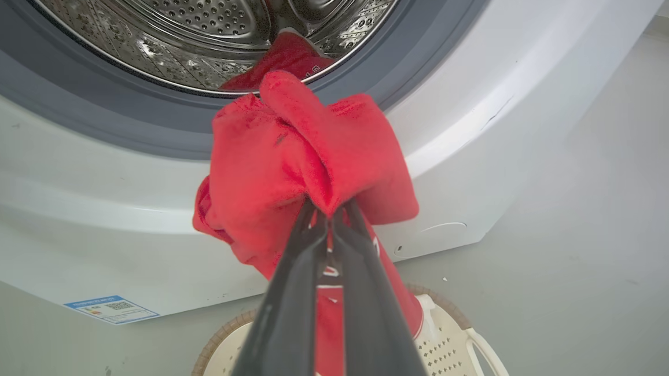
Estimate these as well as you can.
point (602, 210) distance from viewpoint (cm)	55.0
point (179, 41) depth value (cm)	49.4
depth of point (577, 302) (cm)	45.2
point (59, 365) z distance from camera (cm)	42.8
measured depth of point (115, 278) (cm)	31.8
more distant: point (313, 56) or point (425, 140)	point (313, 56)
straight-line distance point (425, 140) to point (577, 302) (cm)	42.2
